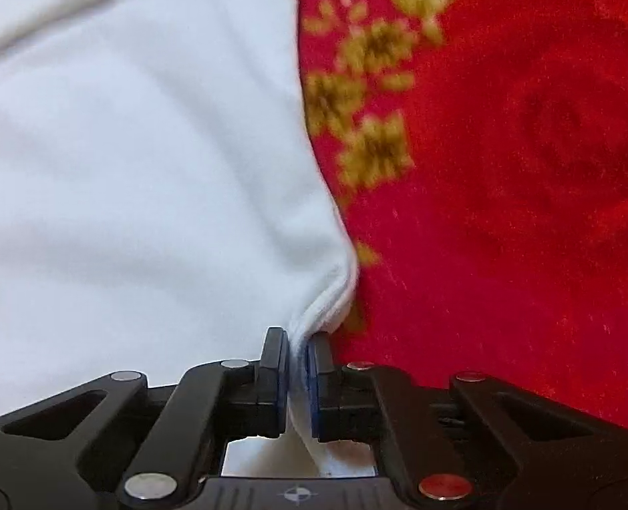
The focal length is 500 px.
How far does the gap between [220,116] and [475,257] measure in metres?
0.126

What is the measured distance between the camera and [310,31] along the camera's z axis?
231mm

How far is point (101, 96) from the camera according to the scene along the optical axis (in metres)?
0.245

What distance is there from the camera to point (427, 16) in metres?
0.218

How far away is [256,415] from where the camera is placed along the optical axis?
0.094 meters

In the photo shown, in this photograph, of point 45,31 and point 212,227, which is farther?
point 45,31

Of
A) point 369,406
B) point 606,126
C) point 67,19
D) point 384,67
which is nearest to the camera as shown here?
point 369,406

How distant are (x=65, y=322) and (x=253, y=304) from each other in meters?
0.092

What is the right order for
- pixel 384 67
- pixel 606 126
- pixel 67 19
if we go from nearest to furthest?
pixel 606 126 < pixel 384 67 < pixel 67 19

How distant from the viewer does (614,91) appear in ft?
0.590

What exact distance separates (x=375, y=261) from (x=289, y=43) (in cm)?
11.5

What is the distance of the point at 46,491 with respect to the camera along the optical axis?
5.2 cm

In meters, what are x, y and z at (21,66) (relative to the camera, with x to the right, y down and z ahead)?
(-0.201, -0.127, 0.284)

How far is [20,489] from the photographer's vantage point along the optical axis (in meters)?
0.051

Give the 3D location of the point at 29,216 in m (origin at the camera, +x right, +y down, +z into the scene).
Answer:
(-0.147, -0.018, 0.230)

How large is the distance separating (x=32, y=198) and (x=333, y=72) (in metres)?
0.168

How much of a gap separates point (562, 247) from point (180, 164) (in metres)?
0.162

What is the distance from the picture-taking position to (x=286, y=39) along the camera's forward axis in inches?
8.88

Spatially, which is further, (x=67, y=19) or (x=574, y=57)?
(x=67, y=19)

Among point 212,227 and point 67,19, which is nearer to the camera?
point 212,227

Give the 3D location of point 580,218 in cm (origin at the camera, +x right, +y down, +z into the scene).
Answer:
(10.0, -1.2, 17.0)

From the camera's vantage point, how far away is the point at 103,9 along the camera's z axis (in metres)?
0.278

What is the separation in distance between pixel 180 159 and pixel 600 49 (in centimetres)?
20.0
